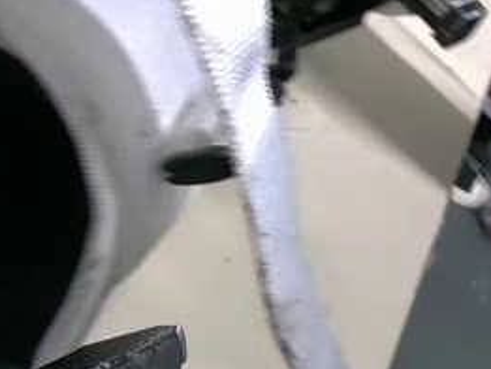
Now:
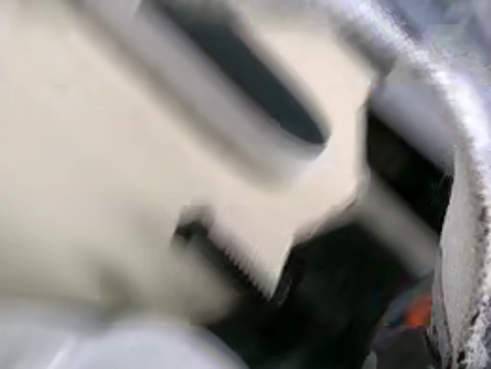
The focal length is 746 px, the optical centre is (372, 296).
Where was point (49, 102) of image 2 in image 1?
out of view
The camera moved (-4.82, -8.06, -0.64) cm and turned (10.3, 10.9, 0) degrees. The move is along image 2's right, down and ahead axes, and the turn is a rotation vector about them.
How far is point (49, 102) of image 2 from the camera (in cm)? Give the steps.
Match in image 1: out of view, so can't triangulate
Depth ~ 29.3 cm
